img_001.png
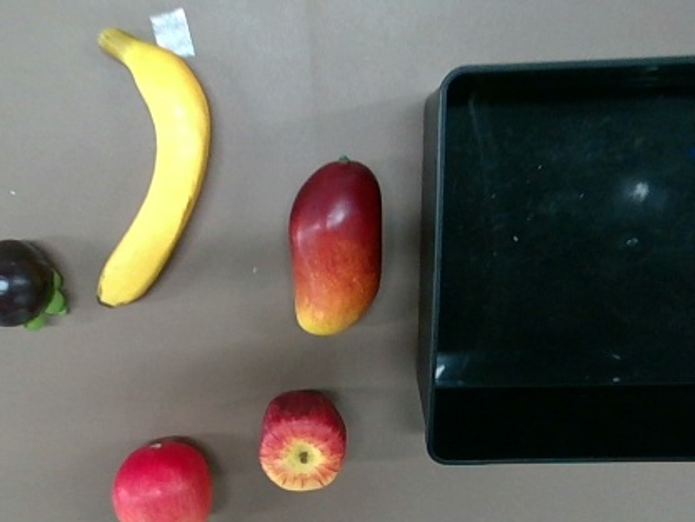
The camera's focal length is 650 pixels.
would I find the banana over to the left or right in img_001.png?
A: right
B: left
B
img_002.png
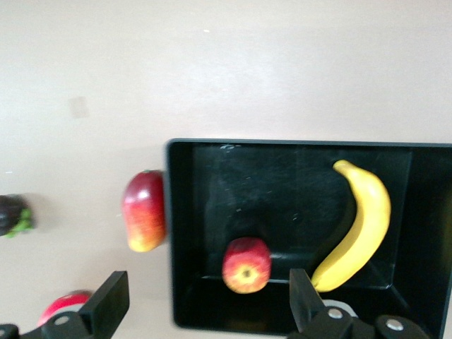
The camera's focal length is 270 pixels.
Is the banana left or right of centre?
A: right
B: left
A
